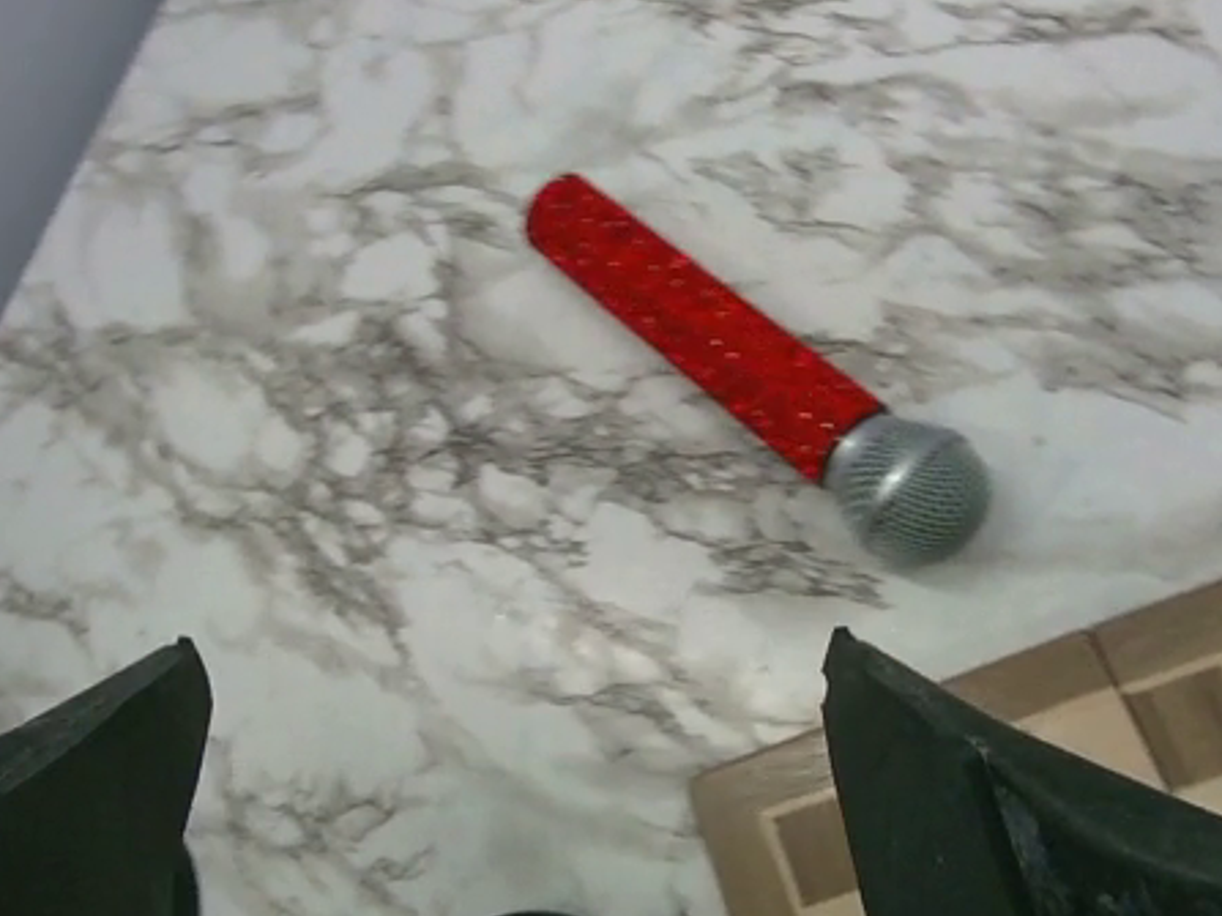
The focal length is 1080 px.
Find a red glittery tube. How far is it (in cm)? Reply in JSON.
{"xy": [742, 356], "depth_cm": 40.6}
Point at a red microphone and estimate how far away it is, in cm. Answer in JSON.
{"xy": [911, 482], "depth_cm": 35.4}
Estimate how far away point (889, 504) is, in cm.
35.7
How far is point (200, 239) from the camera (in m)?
0.599
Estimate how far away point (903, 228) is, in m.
0.435
